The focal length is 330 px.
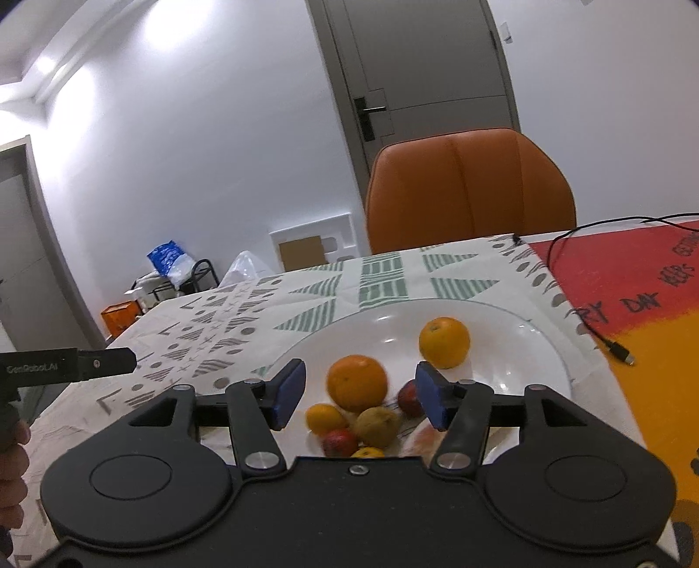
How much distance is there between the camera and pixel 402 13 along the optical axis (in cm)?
118.7

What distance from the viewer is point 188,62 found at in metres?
1.354

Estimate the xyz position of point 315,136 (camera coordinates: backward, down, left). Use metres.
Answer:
(-1.531, -0.778, 0.221)

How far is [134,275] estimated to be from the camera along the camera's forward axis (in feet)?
6.649

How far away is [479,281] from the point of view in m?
0.350

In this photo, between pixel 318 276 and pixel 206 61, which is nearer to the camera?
pixel 318 276

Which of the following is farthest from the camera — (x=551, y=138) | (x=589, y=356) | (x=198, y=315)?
(x=551, y=138)

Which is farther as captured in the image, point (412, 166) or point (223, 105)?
point (223, 105)

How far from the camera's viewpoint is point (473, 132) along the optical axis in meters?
0.698

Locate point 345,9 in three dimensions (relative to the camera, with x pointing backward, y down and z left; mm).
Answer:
(-1199, -1414, 67)

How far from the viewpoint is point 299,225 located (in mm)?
1751

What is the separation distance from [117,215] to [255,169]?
46.69 inches

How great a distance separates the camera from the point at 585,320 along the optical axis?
249 mm

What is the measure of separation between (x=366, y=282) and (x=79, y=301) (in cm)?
284.4

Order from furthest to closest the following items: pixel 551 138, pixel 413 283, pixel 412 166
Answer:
pixel 551 138, pixel 412 166, pixel 413 283

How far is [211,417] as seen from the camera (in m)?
0.082

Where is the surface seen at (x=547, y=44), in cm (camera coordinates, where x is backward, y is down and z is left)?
(-79.8, -90.6, -70.1)

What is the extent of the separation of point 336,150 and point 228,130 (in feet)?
2.053

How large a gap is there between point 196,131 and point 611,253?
1952mm

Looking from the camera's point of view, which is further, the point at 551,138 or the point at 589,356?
the point at 551,138

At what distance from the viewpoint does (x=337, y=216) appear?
66.38 inches

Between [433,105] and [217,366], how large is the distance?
5.096 ft

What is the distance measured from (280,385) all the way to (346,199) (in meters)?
1.641
